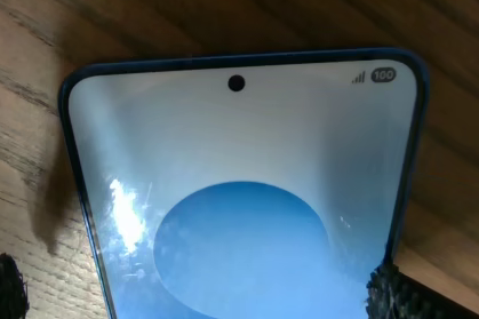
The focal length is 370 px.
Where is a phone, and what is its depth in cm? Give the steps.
Location: (241, 152)
Edge pixels: (86, 220), (405, 204)
Size in pixels = √((405 − 86)² + (220 − 204)²) = 319 px
Actual size ≈ 8.2 cm
Depth = focal length × actual size / size in pixels = 370 × 8.2 / 319 = 9.5 cm
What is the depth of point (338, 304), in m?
0.106
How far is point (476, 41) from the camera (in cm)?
7.5
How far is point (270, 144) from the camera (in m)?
0.087
